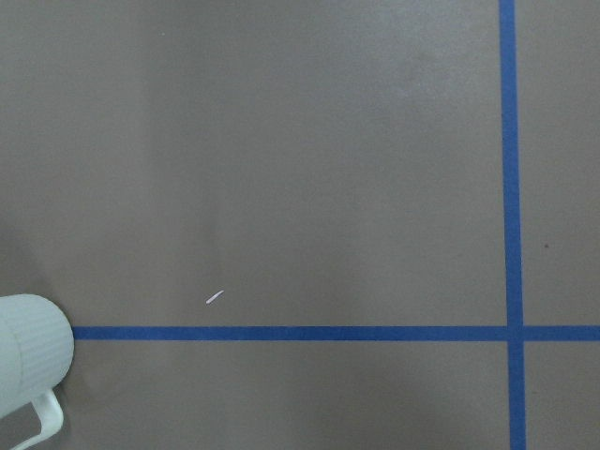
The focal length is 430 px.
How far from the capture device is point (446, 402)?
0.289m

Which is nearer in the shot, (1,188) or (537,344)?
(537,344)

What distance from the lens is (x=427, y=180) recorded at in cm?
29.3

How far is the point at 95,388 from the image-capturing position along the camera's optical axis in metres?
0.321

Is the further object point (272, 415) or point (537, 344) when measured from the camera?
point (272, 415)

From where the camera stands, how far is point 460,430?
0.288 metres

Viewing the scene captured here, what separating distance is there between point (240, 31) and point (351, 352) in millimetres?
240

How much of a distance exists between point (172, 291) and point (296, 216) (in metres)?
0.106

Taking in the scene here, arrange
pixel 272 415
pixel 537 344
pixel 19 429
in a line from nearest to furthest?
1. pixel 537 344
2. pixel 272 415
3. pixel 19 429

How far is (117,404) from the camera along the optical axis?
31.9 cm

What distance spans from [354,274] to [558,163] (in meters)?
0.151

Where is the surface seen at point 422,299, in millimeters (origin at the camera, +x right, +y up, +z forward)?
(82, -51, 292)

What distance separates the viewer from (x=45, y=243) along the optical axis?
328 millimetres

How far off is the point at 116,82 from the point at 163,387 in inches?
8.93

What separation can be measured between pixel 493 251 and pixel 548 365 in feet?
0.266

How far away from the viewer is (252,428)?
306 millimetres

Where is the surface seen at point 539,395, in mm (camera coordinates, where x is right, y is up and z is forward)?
(155, -112, 282)

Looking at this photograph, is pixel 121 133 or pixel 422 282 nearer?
pixel 422 282

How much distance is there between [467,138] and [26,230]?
329 mm

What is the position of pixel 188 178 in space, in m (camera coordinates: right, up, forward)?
(-0.081, 0.033, 0.314)

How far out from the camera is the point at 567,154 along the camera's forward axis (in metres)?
0.282

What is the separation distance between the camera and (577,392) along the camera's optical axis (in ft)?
0.915

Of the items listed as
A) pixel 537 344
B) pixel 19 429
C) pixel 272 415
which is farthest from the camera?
pixel 19 429
